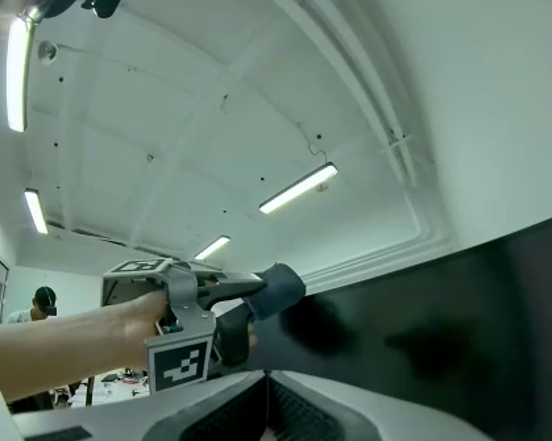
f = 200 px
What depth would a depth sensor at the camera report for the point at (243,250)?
~5.10 metres
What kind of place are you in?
An indoor room with white walls
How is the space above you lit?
It is lit by several bright tube lights on the ceiling.
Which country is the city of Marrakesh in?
Morocco
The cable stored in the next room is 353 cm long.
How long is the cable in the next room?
The cable in the next room is 353 cm long.
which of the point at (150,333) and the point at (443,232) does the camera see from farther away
the point at (443,232)
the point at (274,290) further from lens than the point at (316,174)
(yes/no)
no
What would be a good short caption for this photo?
Hand holding a gripper device with printed markers
